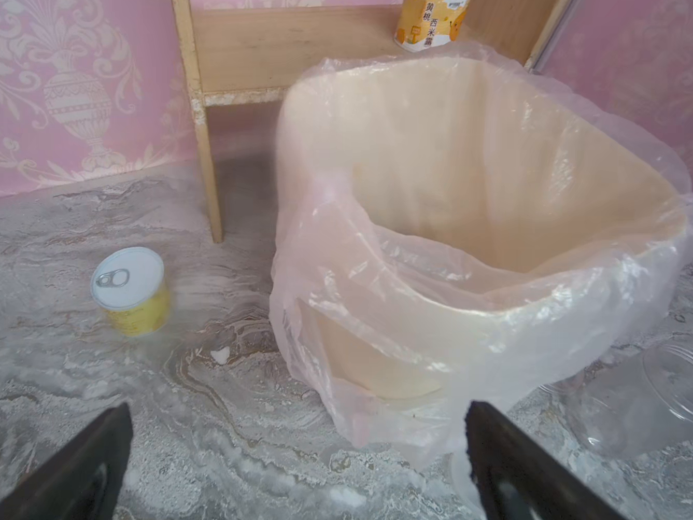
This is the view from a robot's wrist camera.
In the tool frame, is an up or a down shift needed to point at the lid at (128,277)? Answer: down
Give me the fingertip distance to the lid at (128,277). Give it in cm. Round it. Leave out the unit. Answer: 34
